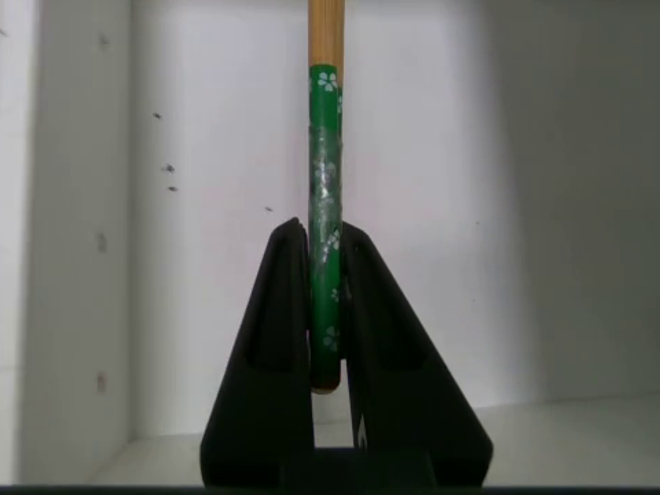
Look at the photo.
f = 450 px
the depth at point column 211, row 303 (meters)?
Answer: 0.261 meters.
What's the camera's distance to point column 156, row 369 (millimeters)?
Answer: 251 millimeters.
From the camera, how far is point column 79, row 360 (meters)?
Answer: 0.179 meters.
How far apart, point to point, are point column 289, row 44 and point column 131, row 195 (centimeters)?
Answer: 14.5 centimeters.
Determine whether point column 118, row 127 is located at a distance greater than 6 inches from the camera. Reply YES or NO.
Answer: YES.
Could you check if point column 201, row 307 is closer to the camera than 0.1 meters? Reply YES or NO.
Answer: NO.
